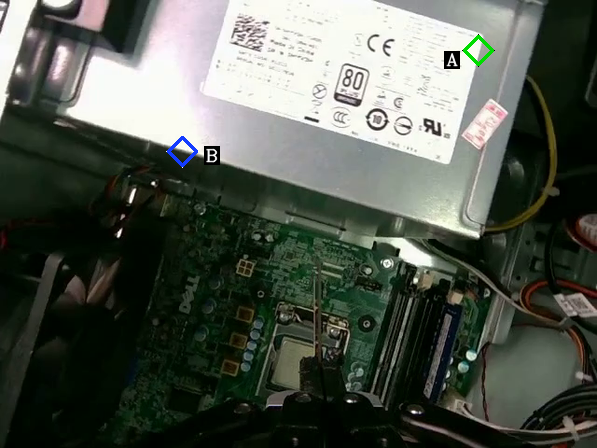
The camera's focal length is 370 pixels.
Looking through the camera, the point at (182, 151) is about 11 centimetres away.
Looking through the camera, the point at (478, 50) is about 11 centimetres away.
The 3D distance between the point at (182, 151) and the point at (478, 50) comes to 10 centimetres.
